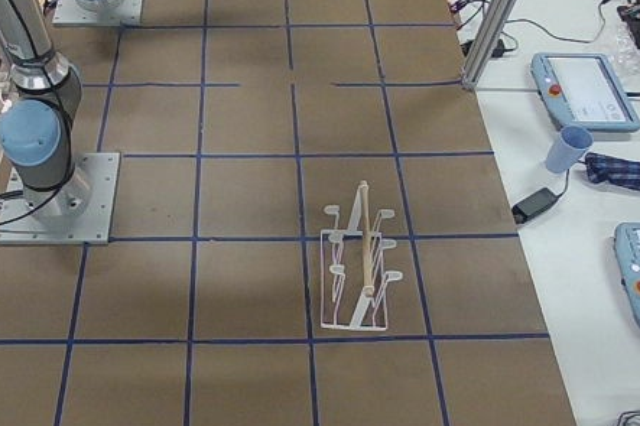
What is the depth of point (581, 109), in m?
1.434
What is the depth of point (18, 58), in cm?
101.5
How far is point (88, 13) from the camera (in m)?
1.551
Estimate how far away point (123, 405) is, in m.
1.002
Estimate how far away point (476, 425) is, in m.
0.978
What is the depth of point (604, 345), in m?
1.130
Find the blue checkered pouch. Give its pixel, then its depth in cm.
(600, 168), 133.0 cm
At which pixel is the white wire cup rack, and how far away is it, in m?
(353, 259), 1.146 m
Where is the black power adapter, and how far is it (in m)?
(522, 211), 1.275 m
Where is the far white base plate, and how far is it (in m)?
(124, 3), 1.569 m
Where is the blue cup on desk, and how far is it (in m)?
(572, 140), 1.313 m
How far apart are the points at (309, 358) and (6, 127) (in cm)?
73.7
